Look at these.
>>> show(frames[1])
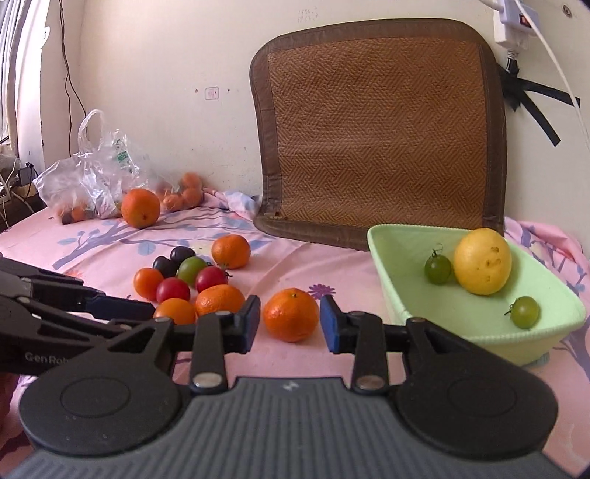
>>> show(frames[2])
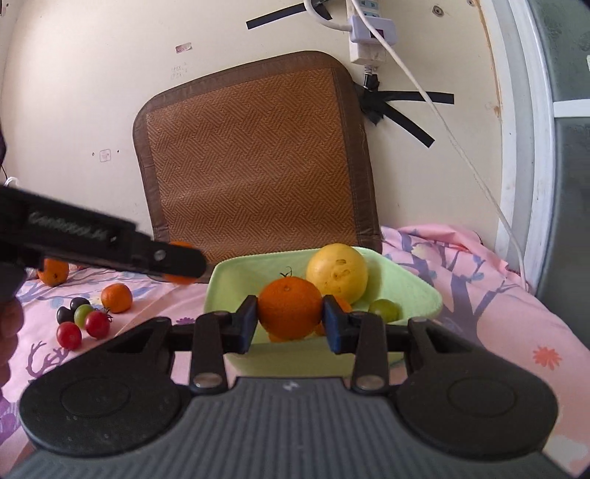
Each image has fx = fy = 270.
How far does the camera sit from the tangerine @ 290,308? 13.0 centimetres
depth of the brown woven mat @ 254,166 41.4 centimetres
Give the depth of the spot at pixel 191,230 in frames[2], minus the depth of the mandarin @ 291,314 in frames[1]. 27.9 centimetres
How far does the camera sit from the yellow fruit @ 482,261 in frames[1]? 20.6 centimetres
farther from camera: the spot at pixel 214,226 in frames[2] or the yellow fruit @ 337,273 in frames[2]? the spot at pixel 214,226 in frames[2]
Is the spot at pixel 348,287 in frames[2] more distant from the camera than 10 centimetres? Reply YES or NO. YES
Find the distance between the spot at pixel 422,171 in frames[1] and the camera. 34.8 centimetres
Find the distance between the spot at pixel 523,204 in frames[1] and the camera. 31.3 centimetres
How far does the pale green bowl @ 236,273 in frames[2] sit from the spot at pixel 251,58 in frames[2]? 34.4 centimetres
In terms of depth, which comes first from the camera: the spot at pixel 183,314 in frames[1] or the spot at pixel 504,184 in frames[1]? the spot at pixel 183,314 in frames[1]
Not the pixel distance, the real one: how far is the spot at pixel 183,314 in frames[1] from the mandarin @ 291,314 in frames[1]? 7.8 centimetres
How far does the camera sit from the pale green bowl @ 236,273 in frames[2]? 29.3 centimetres
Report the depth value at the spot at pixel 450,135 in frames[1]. 31.3 centimetres
